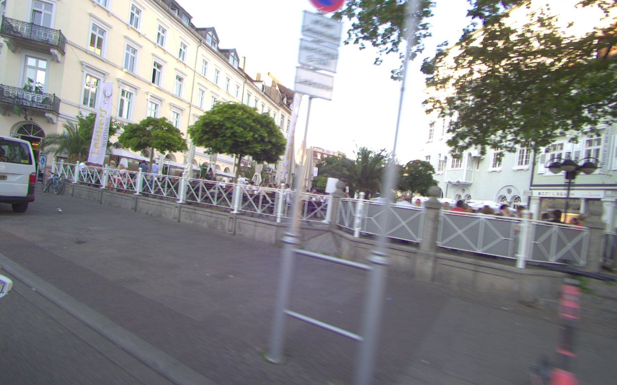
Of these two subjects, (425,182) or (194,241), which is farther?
(425,182)

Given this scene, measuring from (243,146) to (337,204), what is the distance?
3422 mm

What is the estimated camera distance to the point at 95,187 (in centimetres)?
1310

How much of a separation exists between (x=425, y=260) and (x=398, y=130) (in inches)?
178

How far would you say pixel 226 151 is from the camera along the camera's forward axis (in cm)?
977

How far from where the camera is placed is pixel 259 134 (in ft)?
32.1

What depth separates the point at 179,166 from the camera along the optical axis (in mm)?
26502

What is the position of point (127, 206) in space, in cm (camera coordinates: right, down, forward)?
(-678, 20, 1180)

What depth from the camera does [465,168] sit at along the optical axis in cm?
2960

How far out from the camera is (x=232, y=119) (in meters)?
9.58

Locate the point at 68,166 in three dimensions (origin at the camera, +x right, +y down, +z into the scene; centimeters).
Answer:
(-1117, -154, 1468)

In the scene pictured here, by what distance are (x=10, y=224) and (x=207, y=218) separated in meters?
4.37

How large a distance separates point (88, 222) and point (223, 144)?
408 centimetres

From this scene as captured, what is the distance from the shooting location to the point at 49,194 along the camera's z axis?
14.2 meters

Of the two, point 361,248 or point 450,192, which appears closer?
point 361,248

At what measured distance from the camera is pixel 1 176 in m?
7.89

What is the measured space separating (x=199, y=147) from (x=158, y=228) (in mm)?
3426

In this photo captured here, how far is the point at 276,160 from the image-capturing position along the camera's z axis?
11.1m

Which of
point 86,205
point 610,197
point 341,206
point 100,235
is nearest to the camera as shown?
point 100,235

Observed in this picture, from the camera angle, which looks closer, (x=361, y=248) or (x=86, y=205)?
(x=361, y=248)

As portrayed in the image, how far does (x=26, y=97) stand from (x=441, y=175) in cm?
3550

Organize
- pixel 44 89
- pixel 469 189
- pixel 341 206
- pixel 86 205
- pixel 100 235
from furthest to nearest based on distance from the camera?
pixel 469 189
pixel 44 89
pixel 86 205
pixel 341 206
pixel 100 235

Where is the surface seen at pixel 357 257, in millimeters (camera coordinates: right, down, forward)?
(1065, 1203, 7023)
